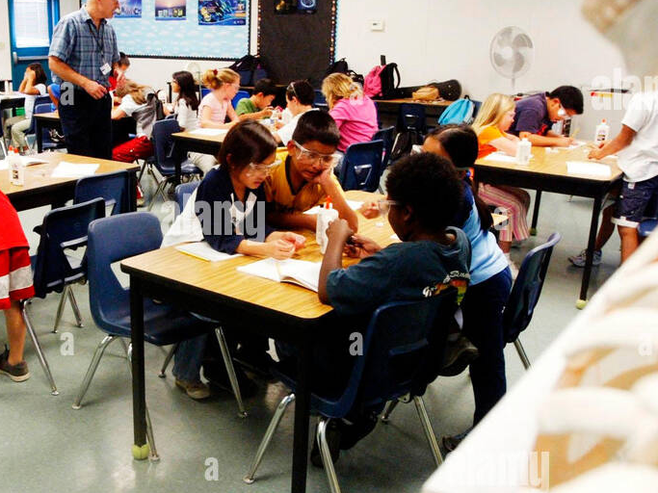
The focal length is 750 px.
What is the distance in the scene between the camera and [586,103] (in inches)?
326

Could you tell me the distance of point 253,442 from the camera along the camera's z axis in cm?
284

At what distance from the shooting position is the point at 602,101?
7.94 m

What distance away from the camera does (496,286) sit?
8.85 feet

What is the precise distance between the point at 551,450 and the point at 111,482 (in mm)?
2274

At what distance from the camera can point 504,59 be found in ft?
26.8

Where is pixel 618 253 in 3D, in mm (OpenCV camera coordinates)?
(1960, 55, 5538)

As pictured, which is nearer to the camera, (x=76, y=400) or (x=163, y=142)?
(x=76, y=400)

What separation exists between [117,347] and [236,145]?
4.60ft

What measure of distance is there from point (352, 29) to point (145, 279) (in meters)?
7.71

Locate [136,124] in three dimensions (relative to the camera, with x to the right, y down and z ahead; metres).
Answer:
(-1.78, -1.13, 6.76)

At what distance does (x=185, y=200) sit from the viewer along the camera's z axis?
3253mm

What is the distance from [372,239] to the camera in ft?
9.79

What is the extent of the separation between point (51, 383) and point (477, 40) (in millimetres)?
7027

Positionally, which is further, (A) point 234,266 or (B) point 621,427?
(A) point 234,266

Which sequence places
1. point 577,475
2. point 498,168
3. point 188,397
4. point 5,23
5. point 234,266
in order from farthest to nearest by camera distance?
point 5,23 → point 498,168 → point 188,397 → point 234,266 → point 577,475

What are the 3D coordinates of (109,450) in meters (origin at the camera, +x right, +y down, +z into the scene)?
(-0.82, 0.76, 2.70)

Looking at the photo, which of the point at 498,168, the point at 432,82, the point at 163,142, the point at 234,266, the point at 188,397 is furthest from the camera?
the point at 432,82

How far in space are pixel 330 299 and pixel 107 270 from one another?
3.54 ft

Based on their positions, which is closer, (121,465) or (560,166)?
(121,465)

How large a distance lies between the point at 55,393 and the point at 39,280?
498 millimetres

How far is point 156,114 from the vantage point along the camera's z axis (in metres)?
6.69

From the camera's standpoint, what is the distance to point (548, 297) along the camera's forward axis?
15.2 ft
